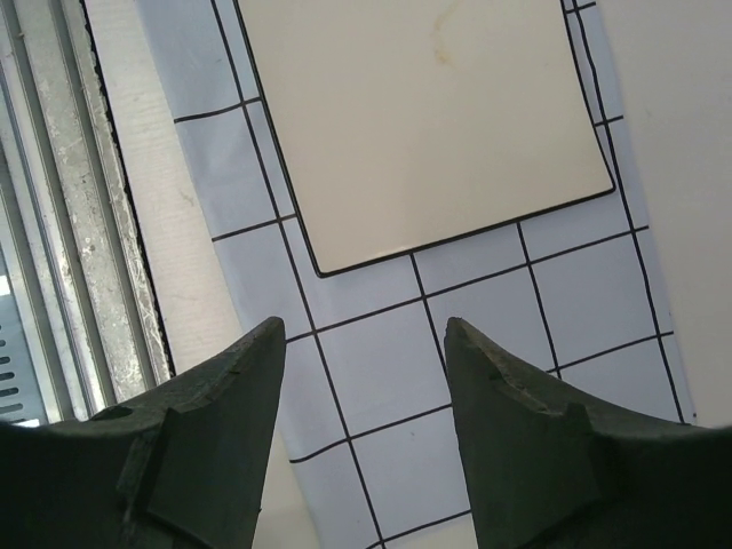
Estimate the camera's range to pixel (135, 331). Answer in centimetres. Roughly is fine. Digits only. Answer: 31
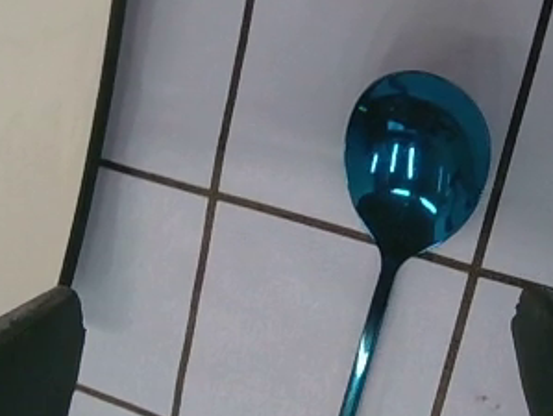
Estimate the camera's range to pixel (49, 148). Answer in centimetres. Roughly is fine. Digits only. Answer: 24
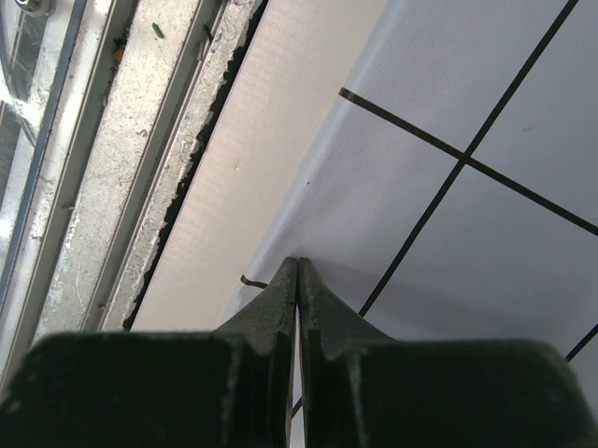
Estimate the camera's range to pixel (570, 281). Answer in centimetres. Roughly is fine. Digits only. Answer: 14
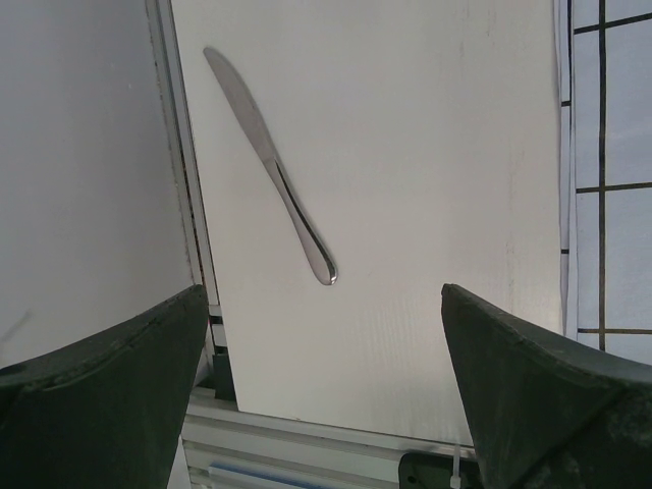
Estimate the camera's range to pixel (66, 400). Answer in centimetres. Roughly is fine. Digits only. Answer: 7
